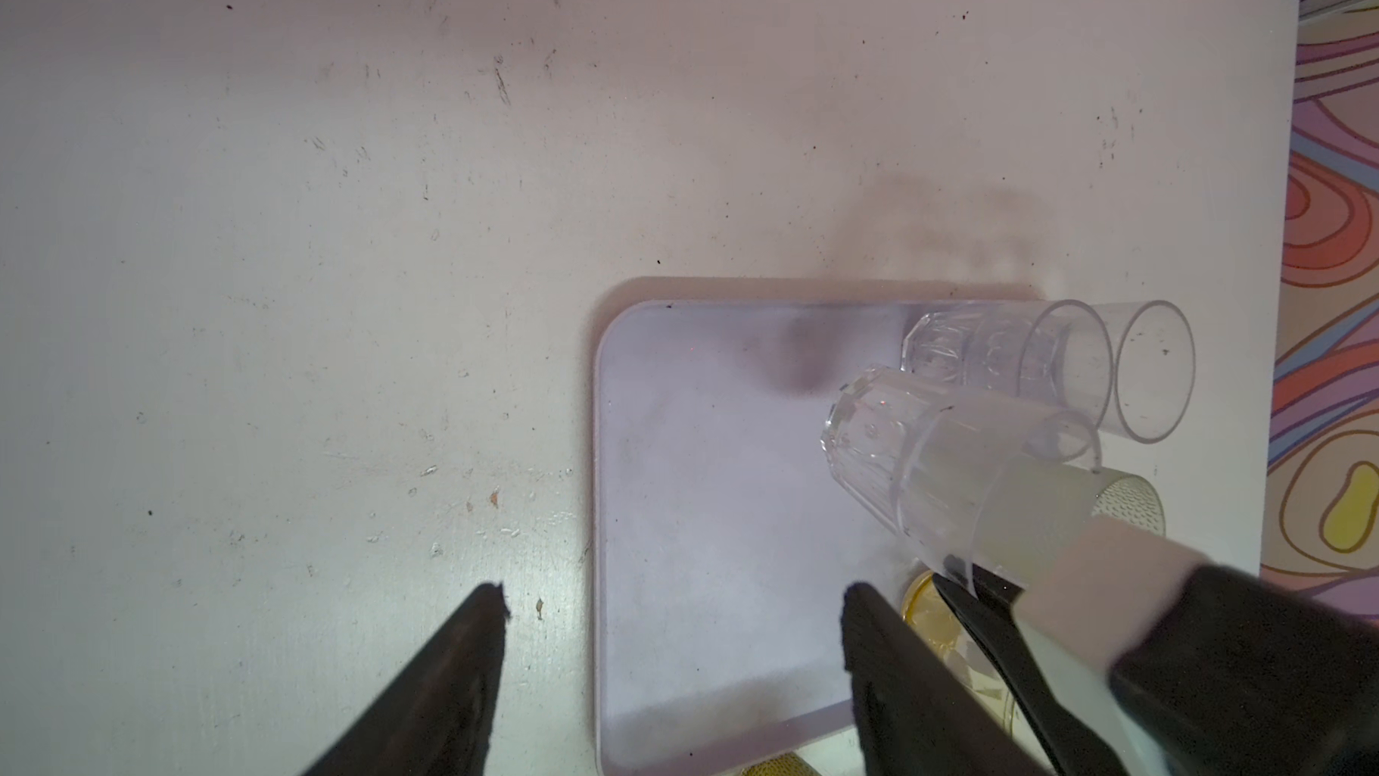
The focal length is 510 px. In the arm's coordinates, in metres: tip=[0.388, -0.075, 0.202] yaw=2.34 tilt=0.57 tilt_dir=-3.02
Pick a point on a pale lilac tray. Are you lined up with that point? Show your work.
Pale lilac tray: at (713, 511)
Spot straight below the gripper: (537, 427)
Error right in the image ≈ 0.102 m
Error up in the image ≈ -0.056 m
Image right, in the arm's axes = (cos(yaw), sin(yaw)) = (cos(2.34), sin(2.34)) = (-0.696, 0.718)
Image up, in the arm's axes = (-sin(yaw), cos(yaw)) = (-0.718, -0.696)
Move = error right × image right + error up × image up = 0.102 × (-0.696, 0.718) + (-0.056) × (-0.718, -0.696) = (-0.031, 0.112) m
Goal = tip + move = (0.388, -0.075) + (-0.031, 0.112) = (0.357, 0.037) m
Distance to move = √((-0.031)² + 0.112²) = 0.116 m
Lined up (within 0.02 m)? 0.116 ≥ 0.02, so no
